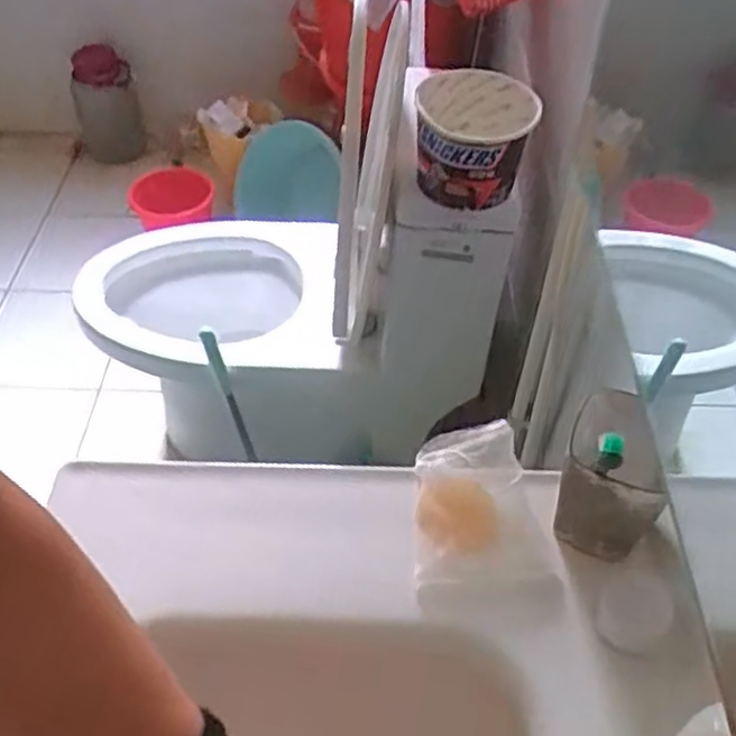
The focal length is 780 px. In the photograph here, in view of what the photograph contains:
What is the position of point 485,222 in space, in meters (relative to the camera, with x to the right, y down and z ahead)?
(0.148, -0.183, 0.979)

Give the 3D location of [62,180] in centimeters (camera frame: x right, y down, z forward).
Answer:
(-79.3, -48.7, 201.2)

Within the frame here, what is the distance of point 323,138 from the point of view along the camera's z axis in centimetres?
164.3

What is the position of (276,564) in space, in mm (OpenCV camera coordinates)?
(-64, 138, 543)

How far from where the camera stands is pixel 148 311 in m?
1.443

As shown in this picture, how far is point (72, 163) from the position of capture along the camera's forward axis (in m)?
1.999

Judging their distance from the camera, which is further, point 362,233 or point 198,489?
point 362,233

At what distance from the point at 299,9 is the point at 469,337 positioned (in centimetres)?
93.2

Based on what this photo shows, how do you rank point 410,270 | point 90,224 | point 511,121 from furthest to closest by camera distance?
point 90,224 → point 410,270 → point 511,121

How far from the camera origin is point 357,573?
53.8cm

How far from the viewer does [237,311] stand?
1403mm

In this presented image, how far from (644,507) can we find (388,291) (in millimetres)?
684

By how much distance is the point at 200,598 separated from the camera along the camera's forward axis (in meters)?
0.535

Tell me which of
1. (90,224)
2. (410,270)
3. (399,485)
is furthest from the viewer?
(90,224)

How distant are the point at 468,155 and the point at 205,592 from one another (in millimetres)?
578

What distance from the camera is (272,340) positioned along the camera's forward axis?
123.7 centimetres

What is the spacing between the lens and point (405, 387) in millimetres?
1210

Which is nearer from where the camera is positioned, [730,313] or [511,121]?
[511,121]

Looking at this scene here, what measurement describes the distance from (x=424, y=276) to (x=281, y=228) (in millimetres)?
398

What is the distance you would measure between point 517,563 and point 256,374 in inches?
30.02

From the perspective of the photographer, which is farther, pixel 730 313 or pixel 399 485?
pixel 730 313

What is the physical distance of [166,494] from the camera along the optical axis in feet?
1.879

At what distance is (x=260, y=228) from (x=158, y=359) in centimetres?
32.5
